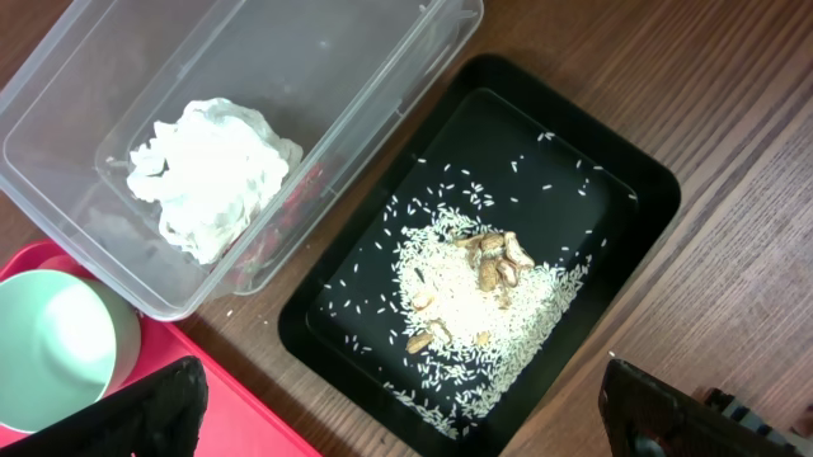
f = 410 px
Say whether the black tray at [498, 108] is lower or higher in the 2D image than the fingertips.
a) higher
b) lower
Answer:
a
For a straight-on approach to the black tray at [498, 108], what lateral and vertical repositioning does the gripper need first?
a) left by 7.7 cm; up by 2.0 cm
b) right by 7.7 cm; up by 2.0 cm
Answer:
b
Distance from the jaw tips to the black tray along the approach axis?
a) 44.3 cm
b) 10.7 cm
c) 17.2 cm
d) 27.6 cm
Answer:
d
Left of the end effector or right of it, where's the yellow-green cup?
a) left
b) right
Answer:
a
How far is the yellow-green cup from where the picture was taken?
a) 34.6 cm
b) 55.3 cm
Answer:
a
